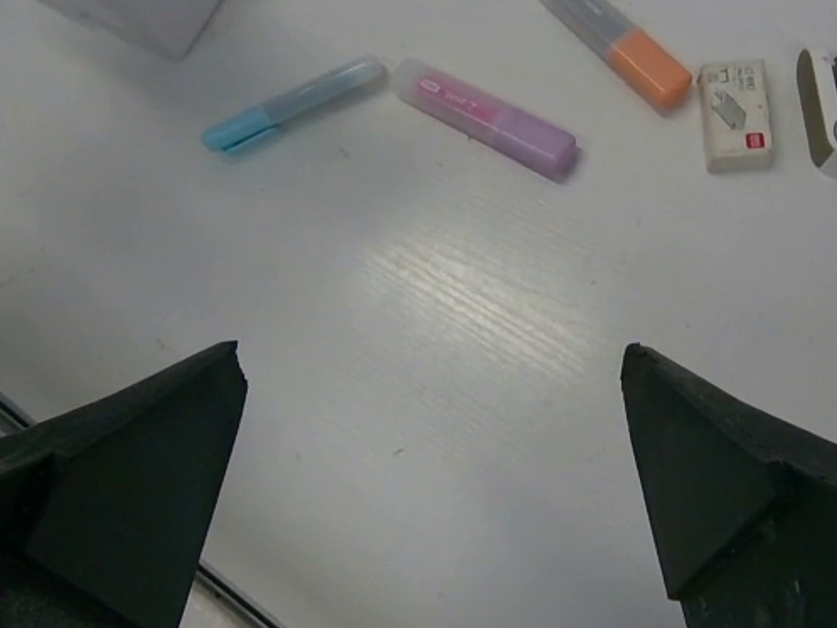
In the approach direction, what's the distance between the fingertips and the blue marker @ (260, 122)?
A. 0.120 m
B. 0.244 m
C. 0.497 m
B.
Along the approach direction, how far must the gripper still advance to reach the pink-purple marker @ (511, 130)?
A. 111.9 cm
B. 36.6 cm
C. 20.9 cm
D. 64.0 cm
C.
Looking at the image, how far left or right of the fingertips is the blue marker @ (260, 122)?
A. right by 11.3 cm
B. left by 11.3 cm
B.
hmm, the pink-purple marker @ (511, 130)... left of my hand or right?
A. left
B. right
B.
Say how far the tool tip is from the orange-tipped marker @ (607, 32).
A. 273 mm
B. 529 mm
A.
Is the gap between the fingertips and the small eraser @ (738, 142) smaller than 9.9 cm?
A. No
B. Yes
A.
